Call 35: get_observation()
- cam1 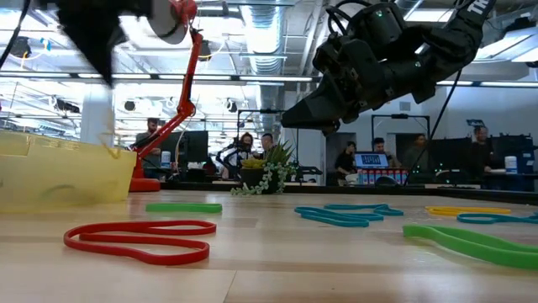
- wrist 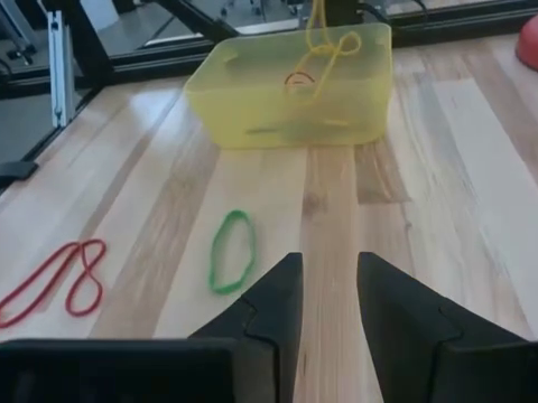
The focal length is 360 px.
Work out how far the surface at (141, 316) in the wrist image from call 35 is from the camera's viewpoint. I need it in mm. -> Estimated at 246 mm.
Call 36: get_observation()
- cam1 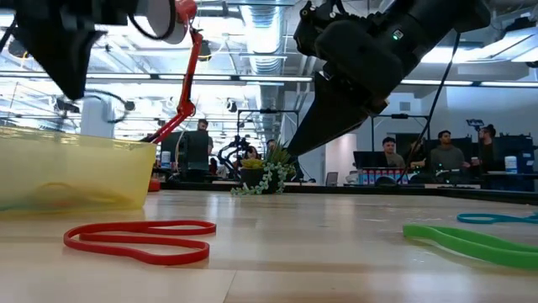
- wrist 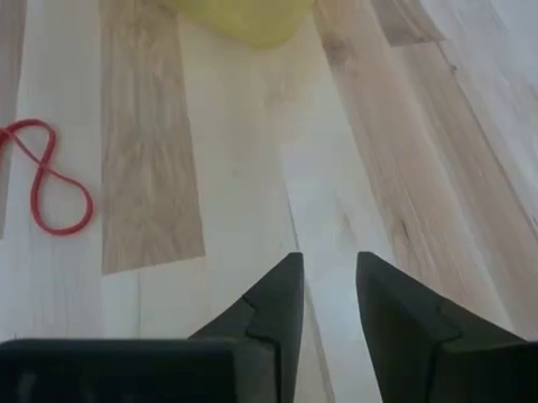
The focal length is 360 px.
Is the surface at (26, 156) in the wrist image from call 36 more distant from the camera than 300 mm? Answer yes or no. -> no
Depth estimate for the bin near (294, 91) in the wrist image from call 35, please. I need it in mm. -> I'd estimate 309 mm.
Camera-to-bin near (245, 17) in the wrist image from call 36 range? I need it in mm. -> About 229 mm from the camera.
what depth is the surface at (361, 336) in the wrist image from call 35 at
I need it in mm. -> Approximately 202 mm.
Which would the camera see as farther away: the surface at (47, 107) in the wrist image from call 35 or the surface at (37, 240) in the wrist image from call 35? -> The surface at (47, 107) in the wrist image from call 35 is the more distant one.
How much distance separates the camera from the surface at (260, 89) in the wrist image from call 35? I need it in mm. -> About 312 mm from the camera.
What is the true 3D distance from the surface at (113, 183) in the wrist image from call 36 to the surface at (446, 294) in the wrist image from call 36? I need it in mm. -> approx 170 mm
